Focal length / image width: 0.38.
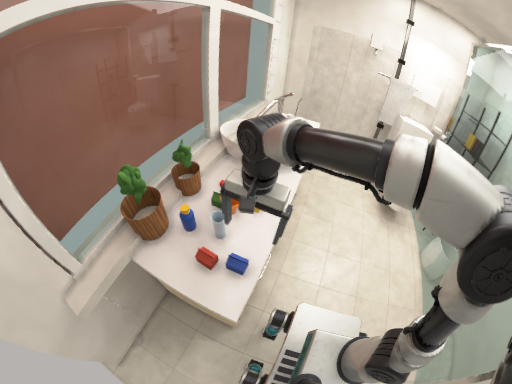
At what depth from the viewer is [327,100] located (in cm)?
252.0

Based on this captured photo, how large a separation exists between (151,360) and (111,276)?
1003mm

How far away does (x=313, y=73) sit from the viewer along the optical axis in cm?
234.0

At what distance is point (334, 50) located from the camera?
78.53 inches

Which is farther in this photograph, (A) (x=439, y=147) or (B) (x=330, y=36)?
(B) (x=330, y=36)

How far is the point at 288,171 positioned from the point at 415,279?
2.02 meters

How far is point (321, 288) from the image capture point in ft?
5.07

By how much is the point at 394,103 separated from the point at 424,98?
20.50 inches

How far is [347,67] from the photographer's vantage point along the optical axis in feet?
6.82

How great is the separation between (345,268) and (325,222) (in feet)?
1.96

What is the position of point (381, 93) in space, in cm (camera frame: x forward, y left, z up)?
(208.3, -177.1, 139.0)

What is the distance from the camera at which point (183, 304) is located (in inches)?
53.06

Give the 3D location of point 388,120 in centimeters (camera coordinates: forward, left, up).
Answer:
(211.8, -183.5, 99.0)

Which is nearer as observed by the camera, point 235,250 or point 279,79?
point 235,250

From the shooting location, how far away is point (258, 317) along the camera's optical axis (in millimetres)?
1339

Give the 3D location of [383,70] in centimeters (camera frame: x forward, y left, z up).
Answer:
(186.4, -173.5, 165.3)

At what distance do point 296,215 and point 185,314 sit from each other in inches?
60.56

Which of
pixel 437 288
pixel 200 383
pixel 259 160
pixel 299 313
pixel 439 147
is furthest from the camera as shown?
pixel 200 383

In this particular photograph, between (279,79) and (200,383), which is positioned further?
(279,79)

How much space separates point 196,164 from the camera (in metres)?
1.05

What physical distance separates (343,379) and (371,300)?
60.01 inches

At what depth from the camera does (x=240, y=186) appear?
1.232ft

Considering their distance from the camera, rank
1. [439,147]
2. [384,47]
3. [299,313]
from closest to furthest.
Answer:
[439,147] → [299,313] → [384,47]
